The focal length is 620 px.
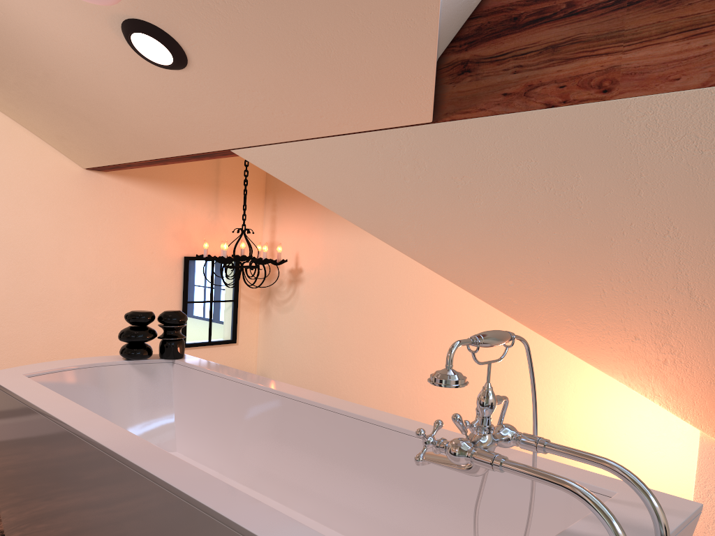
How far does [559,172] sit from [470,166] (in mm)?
288

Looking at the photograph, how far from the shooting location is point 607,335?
205 centimetres

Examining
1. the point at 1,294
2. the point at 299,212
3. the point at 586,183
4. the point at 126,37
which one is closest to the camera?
the point at 586,183

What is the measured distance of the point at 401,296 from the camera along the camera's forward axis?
3.75 m

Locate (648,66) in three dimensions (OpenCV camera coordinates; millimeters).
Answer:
(693, -539, 1475)

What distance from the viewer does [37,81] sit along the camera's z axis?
280 cm

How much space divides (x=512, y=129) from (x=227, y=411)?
1437 mm

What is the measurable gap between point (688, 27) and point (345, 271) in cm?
283

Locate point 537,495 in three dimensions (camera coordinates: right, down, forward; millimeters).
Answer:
(433, 489, 1490)

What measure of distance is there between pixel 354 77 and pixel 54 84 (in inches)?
64.4

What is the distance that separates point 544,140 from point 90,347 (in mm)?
3124

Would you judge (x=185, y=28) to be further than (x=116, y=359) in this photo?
No

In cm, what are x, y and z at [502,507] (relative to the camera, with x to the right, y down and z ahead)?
(36, 54, 156)

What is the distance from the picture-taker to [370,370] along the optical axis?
3943mm

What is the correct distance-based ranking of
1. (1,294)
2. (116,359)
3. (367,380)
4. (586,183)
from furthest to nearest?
(367,380), (1,294), (116,359), (586,183)

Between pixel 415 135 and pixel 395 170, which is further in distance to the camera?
pixel 395 170

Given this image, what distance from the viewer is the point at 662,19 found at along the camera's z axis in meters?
1.46

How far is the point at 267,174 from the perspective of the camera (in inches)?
183

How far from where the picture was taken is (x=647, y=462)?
279 cm

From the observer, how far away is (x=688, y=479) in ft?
8.77

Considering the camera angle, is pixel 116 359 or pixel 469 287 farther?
pixel 116 359

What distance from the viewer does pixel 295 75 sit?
1.98 m

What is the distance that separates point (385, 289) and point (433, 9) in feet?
7.95
